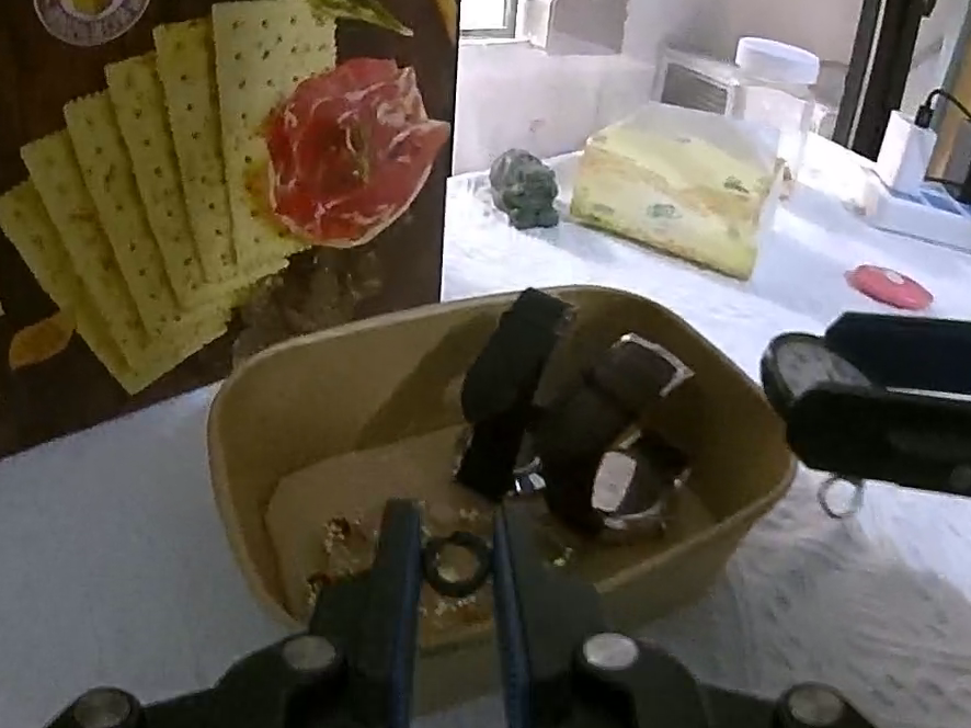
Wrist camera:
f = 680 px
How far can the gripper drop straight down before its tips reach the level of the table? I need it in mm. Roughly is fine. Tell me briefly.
I'd estimate 77 millimeters.
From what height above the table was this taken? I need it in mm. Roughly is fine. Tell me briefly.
The camera is at 184 millimeters.
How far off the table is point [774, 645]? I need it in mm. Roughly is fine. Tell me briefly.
It's 0 millimeters up.
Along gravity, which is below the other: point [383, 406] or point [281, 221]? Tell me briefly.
Point [383, 406] is lower.
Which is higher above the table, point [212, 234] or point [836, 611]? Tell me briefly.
It's point [212, 234].
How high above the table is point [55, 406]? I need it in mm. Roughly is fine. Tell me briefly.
Its height is 16 millimeters.
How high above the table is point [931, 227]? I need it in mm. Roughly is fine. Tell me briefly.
Its height is 19 millimeters.
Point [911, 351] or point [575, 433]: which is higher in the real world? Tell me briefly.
Point [911, 351] is higher.
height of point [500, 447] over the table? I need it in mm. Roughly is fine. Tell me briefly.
It's 29 millimeters up.
